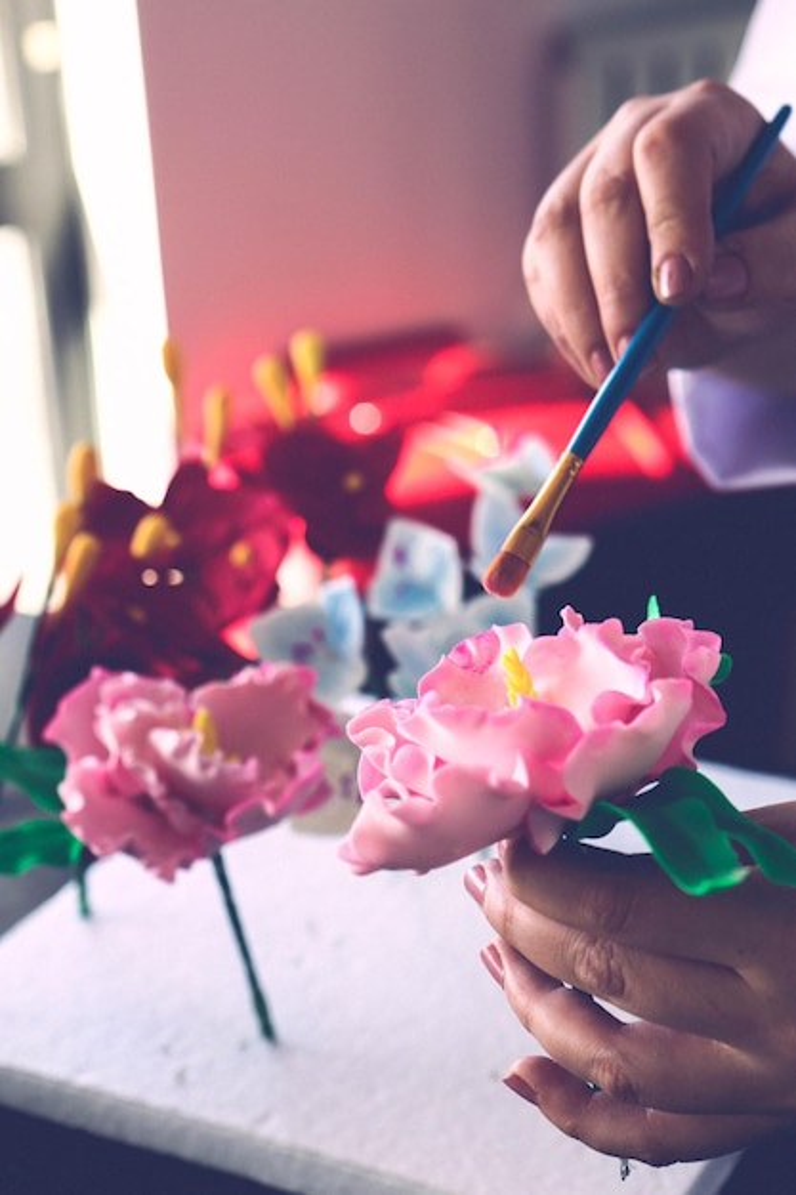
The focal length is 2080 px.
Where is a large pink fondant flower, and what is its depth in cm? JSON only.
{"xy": [527, 735], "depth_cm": 35.2}
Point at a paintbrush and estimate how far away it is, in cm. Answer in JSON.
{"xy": [613, 388], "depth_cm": 45.7}
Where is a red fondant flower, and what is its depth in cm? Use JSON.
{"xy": [161, 585], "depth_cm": 51.2}
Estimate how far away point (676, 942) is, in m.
0.375
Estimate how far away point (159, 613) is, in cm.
50.9
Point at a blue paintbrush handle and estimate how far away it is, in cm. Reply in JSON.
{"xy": [663, 312], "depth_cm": 49.3}
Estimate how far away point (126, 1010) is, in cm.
50.0
